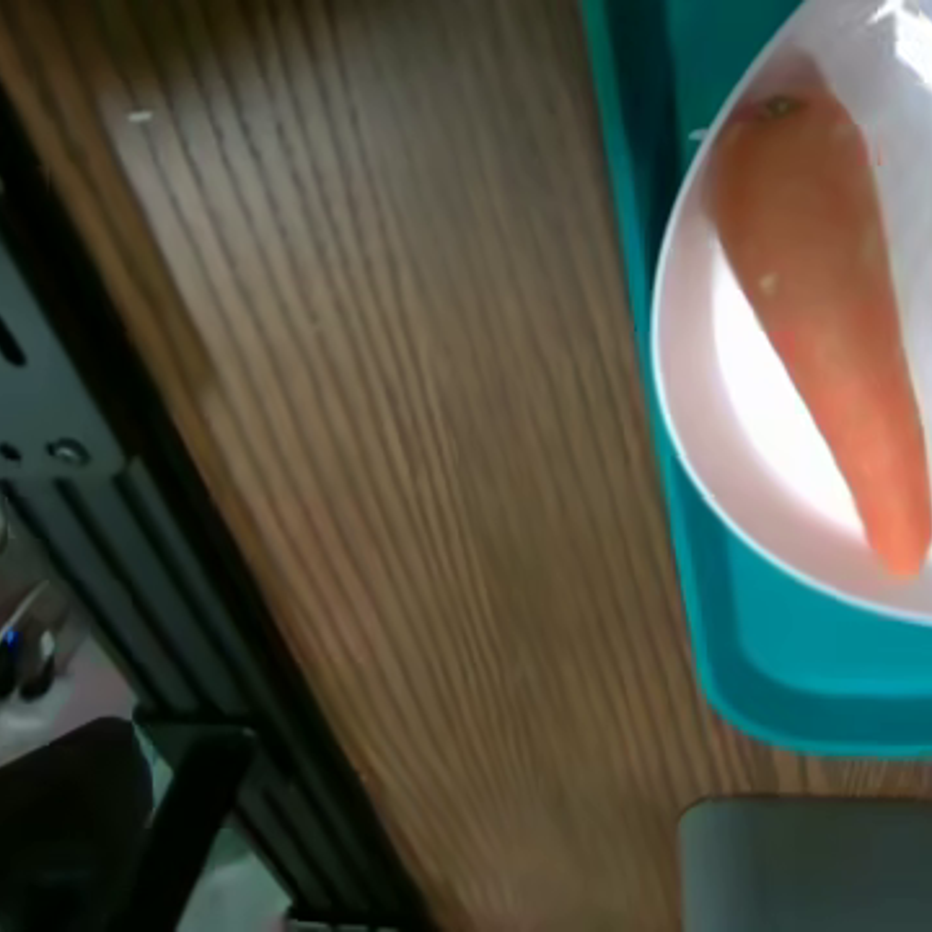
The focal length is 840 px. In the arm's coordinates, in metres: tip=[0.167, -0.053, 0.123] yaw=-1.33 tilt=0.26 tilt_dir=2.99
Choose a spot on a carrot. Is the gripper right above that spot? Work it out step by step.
Carrot: at (832, 311)
Going straight down, the gripper lands at: (605, 245)
Gap right in the image ~ 0.045 m
Gap up in the image ~ 0.007 m, ignoring height (the point only appears below the landing spot because of the viewpoint)
Image right, in the arm's axes = (cos(yaw), sin(yaw)) = (cos(-1.33), sin(-1.33)) = (0.238, -0.971)
Image up, in the arm's axes = (-sin(yaw), cos(yaw)) = (0.971, 0.238)
Move = gap right * image right + gap up * image up = 0.045 * (0.238, -0.971) + 0.007 * (0.971, 0.238) = (0.018, -0.042) m
Goal = tip + move = (0.167, -0.053) + (0.018, -0.042) = (0.185, -0.095) m
Distance to move = sqrt(0.018**2 + (-0.042)**2) = 0.046 m
Lined up (within 0.02 m)? 0.046 >= 0.02, so no
